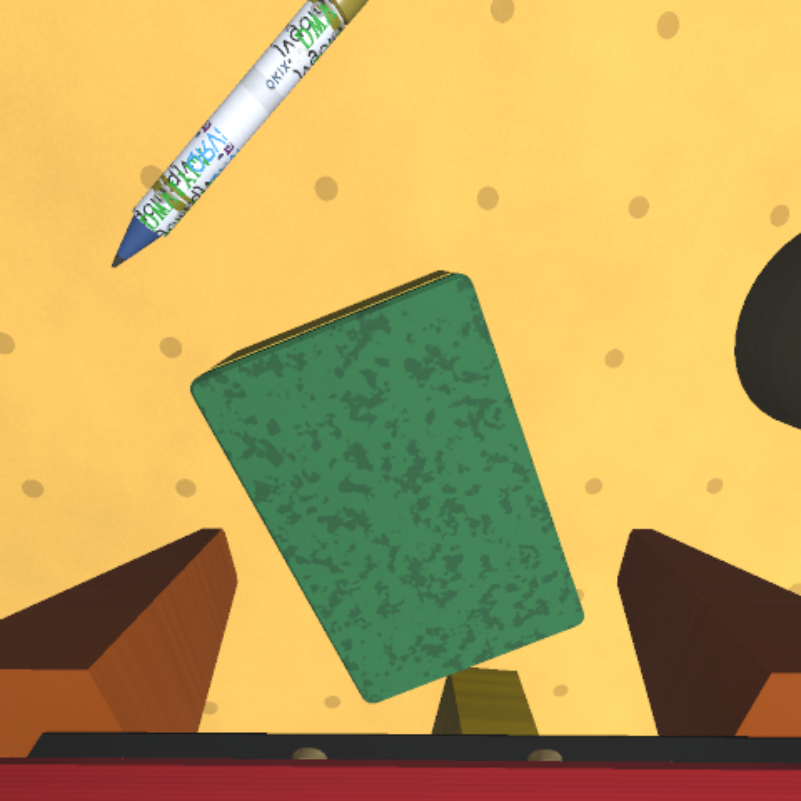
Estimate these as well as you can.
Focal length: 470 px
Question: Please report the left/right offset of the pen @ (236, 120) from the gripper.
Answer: left 4.3 cm

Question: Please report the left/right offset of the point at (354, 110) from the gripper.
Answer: left 1.8 cm

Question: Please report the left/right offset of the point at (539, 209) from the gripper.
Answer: right 3.0 cm

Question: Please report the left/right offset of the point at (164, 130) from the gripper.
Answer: left 6.3 cm

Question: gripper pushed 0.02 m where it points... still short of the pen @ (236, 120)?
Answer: yes

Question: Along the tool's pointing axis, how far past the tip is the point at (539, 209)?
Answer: 5.2 cm

